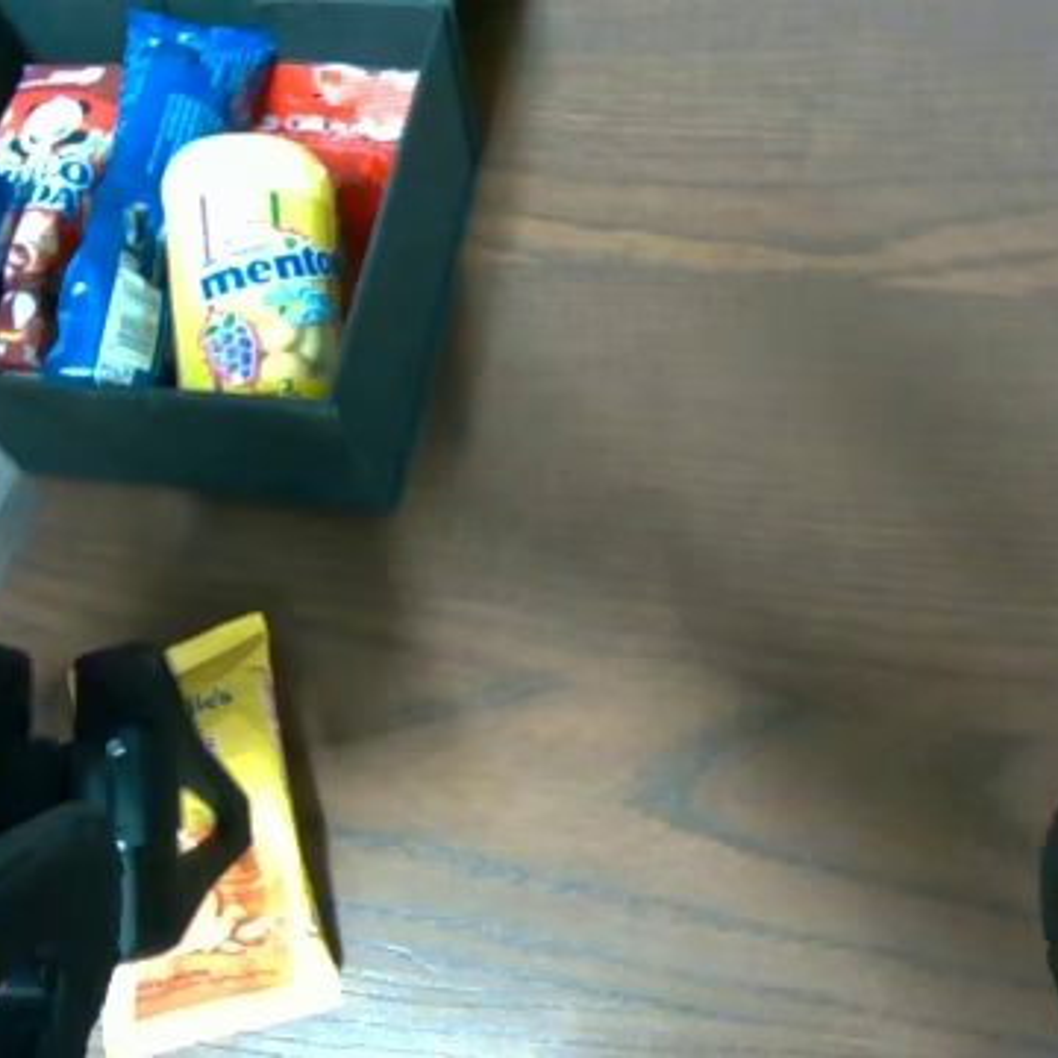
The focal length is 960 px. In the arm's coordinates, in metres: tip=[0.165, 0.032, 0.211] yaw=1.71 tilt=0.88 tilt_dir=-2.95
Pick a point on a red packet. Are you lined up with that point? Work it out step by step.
Red packet: pixel (336, 104)
Where the gripper would land if lowered straight down: (618, 947)
Error right in the image ≈ -0.106 m
Error up in the image ≈ 0.309 m
Image right, in the arm's axes = (cos(yaw), sin(yaw)) = (cos(1.71), sin(1.71)) = (-0.139, 0.990)
Image up, in the arm's axes = (-sin(yaw), cos(yaw)) = (-0.990, -0.139)
Move = error right × image right + error up × image up = -0.106 × (-0.139, 0.990) + 0.309 × (-0.990, -0.139) = (-0.291, -0.148) m
New position = tip + move = (0.165, 0.032) + (-0.291, -0.148) = (-0.126, -0.116) m
Distance to move = √((-0.291)² + (-0.148)²) = 0.326 m
Lined up (within 0.02 m)? 0.326 ≥ 0.02, so no
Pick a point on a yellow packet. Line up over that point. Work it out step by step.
Yellow packet: pixel (245, 974)
Where the gripper would land if lowered straight down: (618, 947)
Error right in the image ≈ -0.110 m
Error up in the image ≈ -0.009 m
Image right, in the arm's axes = (cos(yaw), sin(yaw)) = (cos(1.71), sin(1.71)) = (-0.139, 0.990)
Image up, in the arm's axes = (-sin(yaw), cos(yaw)) = (-0.990, -0.139)
Move = error right × image right + error up × image up = -0.110 × (-0.139, 0.990) + (-0.009) × (-0.990, -0.139) = (0.024, -0.108) m
New position = tip + move = (0.165, 0.032) + (0.024, -0.108) = (0.189, -0.076) m
Distance to move = √(0.024² + (-0.108)²) = 0.111 m
Lined up to begin with (within 0.02 m)? 0.111 ≥ 0.02, so no
